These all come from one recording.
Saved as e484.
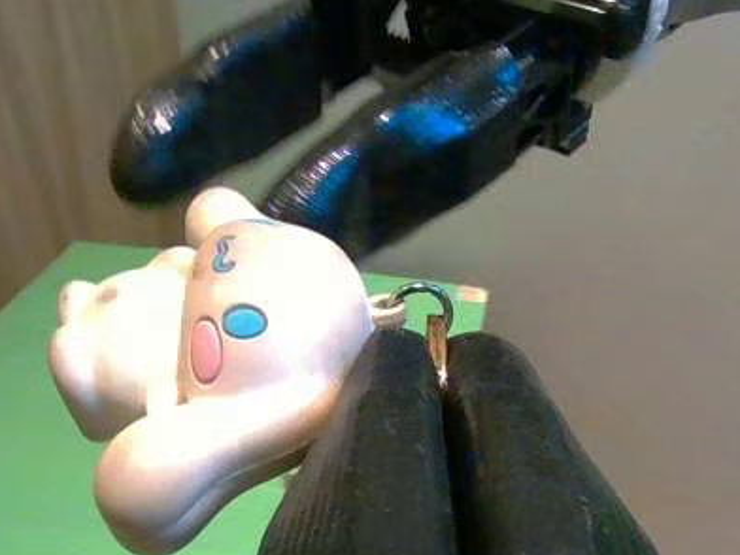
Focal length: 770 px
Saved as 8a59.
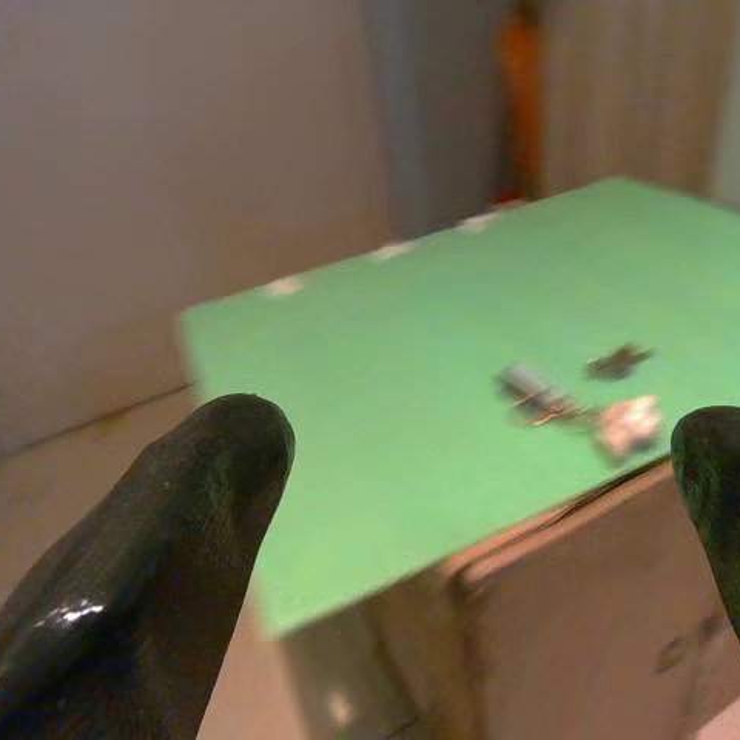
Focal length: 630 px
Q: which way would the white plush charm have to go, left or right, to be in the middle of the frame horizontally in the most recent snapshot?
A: left
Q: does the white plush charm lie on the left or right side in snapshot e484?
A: left
